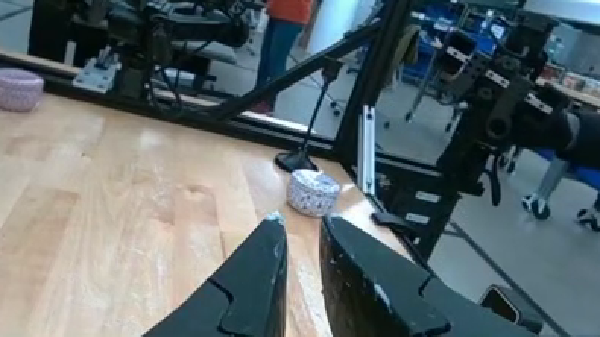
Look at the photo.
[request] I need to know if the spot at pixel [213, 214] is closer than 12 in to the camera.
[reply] No
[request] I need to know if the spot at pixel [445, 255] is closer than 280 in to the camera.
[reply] Yes
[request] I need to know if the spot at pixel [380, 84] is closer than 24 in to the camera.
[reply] No
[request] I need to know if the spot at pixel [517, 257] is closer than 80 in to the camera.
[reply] No
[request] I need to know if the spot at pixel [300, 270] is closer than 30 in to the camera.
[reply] Yes
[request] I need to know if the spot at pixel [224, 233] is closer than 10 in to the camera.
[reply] No
